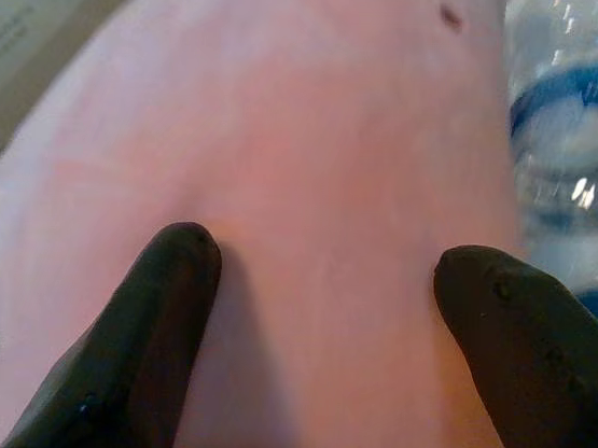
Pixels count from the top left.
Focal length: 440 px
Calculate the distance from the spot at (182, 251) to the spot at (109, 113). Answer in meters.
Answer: Best guess: 0.076 meters.
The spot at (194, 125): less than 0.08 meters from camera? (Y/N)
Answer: N
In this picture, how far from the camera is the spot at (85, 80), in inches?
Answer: About 6.1 inches from the camera.
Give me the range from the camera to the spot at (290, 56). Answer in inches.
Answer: About 5.4 inches.
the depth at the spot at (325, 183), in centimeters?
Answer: Close to 11.6 centimeters.
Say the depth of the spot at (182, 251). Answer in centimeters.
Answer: 8.8 centimeters.
